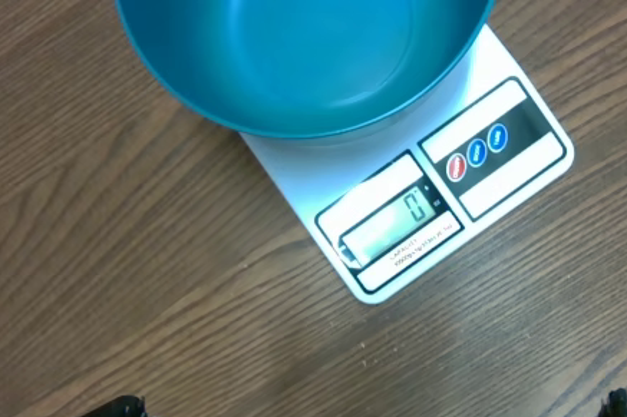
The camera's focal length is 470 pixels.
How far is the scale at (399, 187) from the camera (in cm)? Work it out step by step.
Physical span ≈ 15.1 cm
Edge pixels: (305, 224), (522, 72)
Span in pixels = √((522 − 305)² + (224 − 72)²) = 265 px
Distance from the camera = focal length × physical span / span in pixels = 470 × 15.1 / 265 = 26.8 cm
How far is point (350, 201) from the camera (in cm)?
26.6
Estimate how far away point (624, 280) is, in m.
0.274
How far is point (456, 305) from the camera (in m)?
0.279
